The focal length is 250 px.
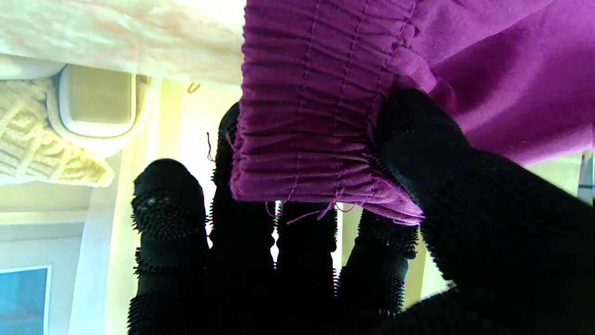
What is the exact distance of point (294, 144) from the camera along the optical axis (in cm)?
8.3

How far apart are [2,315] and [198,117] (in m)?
0.39

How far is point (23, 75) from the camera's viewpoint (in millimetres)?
372

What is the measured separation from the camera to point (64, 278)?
1.155 ft

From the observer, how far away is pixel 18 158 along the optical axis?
1.185 feet

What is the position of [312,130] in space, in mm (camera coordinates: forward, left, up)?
(83, -6, 13)

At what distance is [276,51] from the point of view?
0.07 meters

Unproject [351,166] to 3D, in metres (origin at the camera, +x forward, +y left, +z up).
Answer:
(0.088, -0.020, 0.001)

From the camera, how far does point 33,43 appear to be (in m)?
0.31

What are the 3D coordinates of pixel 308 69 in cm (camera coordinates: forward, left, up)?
(7.7, -0.5, 3.1)

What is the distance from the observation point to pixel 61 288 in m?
0.35

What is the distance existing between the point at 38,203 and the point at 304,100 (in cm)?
46.6

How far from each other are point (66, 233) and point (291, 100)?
445mm

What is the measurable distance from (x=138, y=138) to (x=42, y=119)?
0.13m

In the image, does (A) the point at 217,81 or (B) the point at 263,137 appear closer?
(B) the point at 263,137

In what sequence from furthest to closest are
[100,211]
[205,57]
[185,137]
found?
1. [185,137]
2. [100,211]
3. [205,57]

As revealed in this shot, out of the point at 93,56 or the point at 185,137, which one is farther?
the point at 185,137

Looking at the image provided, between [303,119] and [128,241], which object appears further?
[128,241]

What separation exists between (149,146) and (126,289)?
229mm

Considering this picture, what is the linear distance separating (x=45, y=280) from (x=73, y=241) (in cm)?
5.7

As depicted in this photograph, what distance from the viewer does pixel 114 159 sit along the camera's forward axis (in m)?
0.42

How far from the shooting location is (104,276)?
37.1cm

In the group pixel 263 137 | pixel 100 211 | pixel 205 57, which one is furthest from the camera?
pixel 100 211
